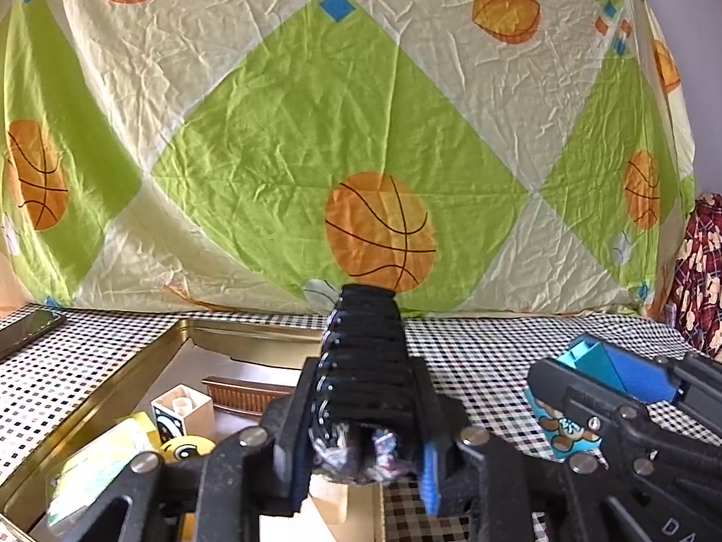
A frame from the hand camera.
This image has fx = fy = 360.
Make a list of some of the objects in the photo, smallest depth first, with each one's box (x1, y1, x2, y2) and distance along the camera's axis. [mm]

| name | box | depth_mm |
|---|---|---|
| yellow round toy | [160, 435, 215, 463] | 180 |
| brown comb | [201, 377, 294, 417] | 263 |

